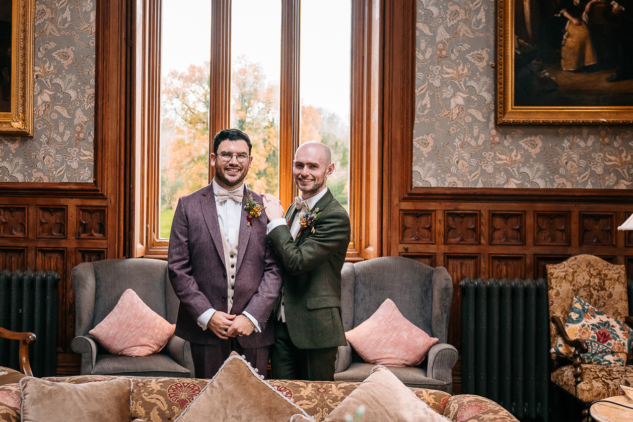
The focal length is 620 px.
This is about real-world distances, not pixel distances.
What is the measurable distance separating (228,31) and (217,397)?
11.0ft

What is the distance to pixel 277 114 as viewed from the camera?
16.1ft

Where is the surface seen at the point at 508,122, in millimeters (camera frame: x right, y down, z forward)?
(1346, -627, 4502)

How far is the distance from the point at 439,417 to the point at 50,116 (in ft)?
11.4

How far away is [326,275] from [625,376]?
198 centimetres

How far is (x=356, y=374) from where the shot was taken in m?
3.70

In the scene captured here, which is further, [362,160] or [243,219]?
[362,160]

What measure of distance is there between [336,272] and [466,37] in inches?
95.5

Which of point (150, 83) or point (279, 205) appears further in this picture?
point (150, 83)

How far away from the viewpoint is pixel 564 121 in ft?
14.9

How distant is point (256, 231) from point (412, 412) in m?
1.03

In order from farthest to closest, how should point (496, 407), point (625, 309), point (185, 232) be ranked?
point (625, 309)
point (185, 232)
point (496, 407)

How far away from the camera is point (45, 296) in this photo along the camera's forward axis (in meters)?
4.21

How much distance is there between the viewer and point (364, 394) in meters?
2.26

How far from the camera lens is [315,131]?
16.1 ft

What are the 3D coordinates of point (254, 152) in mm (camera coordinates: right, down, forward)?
(-498, -469, 4883)

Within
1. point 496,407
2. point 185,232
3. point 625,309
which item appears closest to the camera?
point 496,407

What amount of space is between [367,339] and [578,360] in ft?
3.97

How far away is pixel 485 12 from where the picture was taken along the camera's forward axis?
454 cm

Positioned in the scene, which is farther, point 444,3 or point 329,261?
point 444,3

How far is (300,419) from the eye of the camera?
2.16 metres

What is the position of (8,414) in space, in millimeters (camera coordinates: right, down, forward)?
(-1097, 725, 2111)

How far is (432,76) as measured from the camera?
4522 mm
